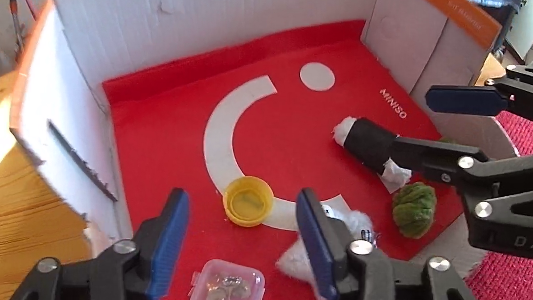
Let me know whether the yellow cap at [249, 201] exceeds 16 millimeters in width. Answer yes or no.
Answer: Yes
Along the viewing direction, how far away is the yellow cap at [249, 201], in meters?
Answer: Close to 0.165 meters.
